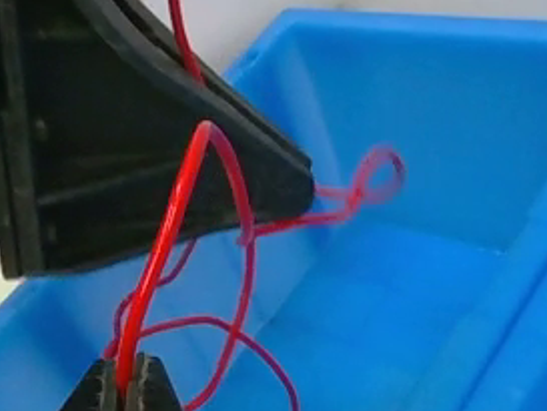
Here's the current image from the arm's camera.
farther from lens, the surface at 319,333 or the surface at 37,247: the surface at 319,333
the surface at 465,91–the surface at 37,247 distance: 184 millimeters
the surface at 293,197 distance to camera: 216 millimeters
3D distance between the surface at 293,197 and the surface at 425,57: 116 millimeters
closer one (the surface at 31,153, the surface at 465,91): the surface at 31,153
